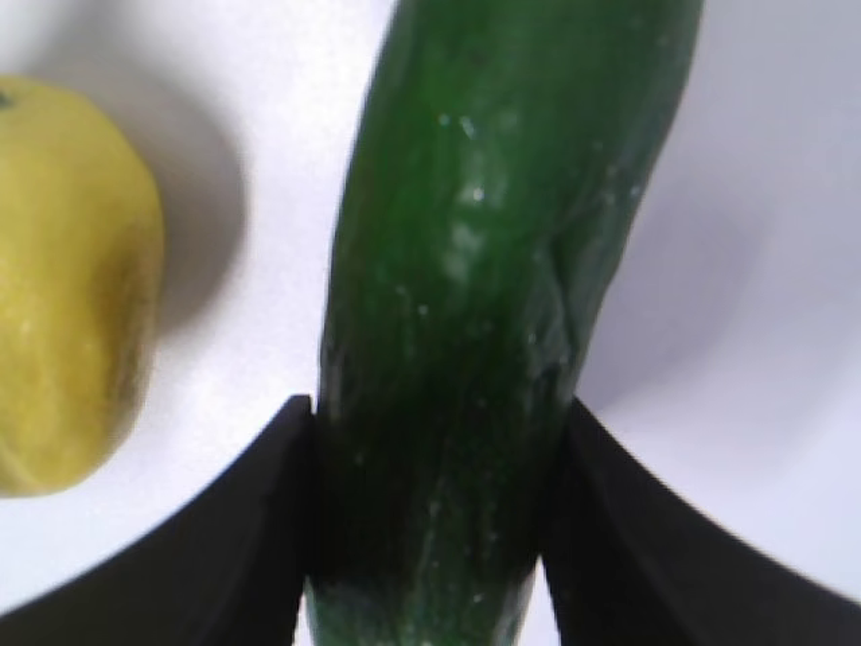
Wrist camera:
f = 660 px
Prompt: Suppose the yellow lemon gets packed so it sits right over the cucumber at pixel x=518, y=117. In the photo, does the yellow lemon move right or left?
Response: right

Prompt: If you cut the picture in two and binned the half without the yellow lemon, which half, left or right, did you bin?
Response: right

